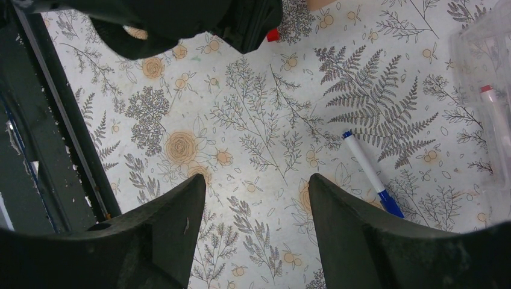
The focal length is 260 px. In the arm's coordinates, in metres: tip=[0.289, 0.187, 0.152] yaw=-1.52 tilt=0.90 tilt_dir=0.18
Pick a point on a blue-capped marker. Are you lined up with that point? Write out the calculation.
Blue-capped marker: pixel (387, 201)
Going straight down, the gripper lands at: (279, 165)
Error right in the image ≈ 0.112 m
Error up in the image ≈ -0.036 m
Image right, in the arm's axes = (cos(yaw), sin(yaw)) = (cos(-1.52), sin(-1.52)) = (0.051, -0.999)
Image up, in the arm's axes = (-sin(yaw), cos(yaw)) = (0.999, 0.051)
Move = error right * image right + error up * image up = 0.112 * (0.051, -0.999) + (-0.036) * (0.999, 0.051) = (-0.030, -0.114) m
Goal = tip + move = (0.289, 0.187) + (-0.030, -0.114) = (0.259, 0.073) m
Length of the move = sqrt((-0.030)^2 + (-0.114)^2) = 0.118 m
Lined up (within 0.02 m)? 0.118 >= 0.02, so no
